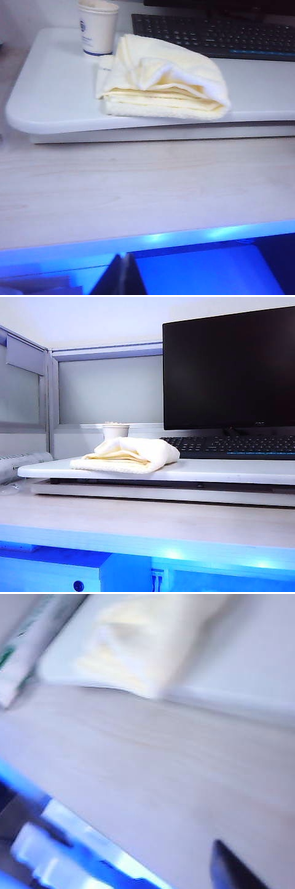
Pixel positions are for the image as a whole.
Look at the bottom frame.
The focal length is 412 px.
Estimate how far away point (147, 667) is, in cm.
39.8
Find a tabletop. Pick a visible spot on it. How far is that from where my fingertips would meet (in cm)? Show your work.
Where the fingertips would meet: pixel (58, 846), depth ≈ 9.6 cm
Tabletop: pixel (237, 769), depth ≈ 37.5 cm
Forward = object depth − fingertip depth = 37.5 − 9.6 = 27.9 cm
Right of the fingertips ≈ 13.6 cm
Down from the fingertips ≈ 3.8 cm
Distance = √(forward² + right² + down²) = √(27.9² + 13.6² + 3.8²) = 31.3 cm
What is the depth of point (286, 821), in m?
0.321
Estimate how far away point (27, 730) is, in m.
0.643
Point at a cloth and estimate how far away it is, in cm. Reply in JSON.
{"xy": [165, 616], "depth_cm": 42.3}
